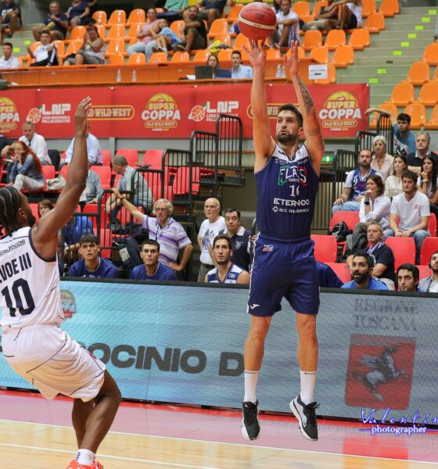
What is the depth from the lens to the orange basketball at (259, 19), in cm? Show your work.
Opposite edges: (256, 1), (256, 41)
Real size parallel to the image plane ≈ 29.9 cm
Apparent size = 41 - 1 = 40 px
Focal length ≈ 860 px
Depth = focal length * real size / apparent size = 860 * 29.9 / 40 = 642.9 cm
